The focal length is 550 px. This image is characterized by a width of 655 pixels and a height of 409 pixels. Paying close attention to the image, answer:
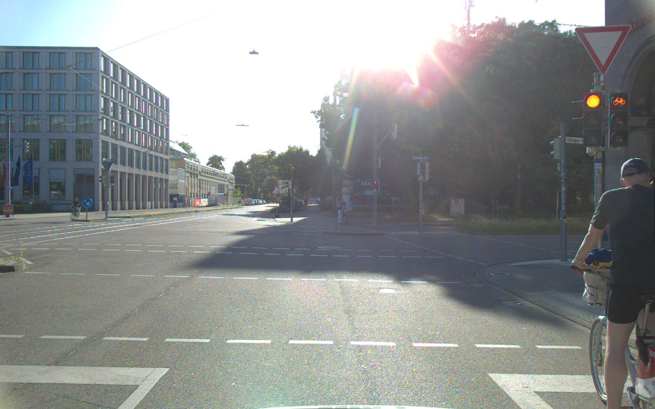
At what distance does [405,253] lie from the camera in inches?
681

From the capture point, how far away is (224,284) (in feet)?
33.7

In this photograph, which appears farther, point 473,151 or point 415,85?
point 415,85

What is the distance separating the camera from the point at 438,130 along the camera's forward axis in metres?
42.9

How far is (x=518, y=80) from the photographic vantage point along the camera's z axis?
42142 mm

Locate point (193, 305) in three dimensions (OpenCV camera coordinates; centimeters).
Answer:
(-209, 149, 823)

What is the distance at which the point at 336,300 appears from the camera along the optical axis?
8.88 m

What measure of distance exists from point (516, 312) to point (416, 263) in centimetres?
636

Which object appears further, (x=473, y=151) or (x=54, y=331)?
(x=473, y=151)

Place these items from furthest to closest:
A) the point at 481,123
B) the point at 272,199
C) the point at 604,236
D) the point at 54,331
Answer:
1. the point at 272,199
2. the point at 481,123
3. the point at 54,331
4. the point at 604,236

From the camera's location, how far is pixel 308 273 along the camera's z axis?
39.8 ft

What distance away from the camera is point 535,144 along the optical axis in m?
43.6

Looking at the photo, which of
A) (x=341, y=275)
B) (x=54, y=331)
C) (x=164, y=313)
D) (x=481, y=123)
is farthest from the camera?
(x=481, y=123)

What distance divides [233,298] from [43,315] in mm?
2769

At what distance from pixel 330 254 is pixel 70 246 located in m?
8.25

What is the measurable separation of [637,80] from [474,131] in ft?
95.7

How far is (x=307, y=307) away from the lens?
8.28 metres

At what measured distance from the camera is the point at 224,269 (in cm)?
1257

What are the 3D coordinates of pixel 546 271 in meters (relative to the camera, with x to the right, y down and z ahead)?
(4.77, 1.51, 12.32)

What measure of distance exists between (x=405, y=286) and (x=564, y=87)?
39.1 meters

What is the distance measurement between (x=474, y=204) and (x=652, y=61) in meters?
60.7

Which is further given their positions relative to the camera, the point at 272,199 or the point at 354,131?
the point at 272,199

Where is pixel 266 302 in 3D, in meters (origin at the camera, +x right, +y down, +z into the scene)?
(-1.05, 1.53, 8.72)
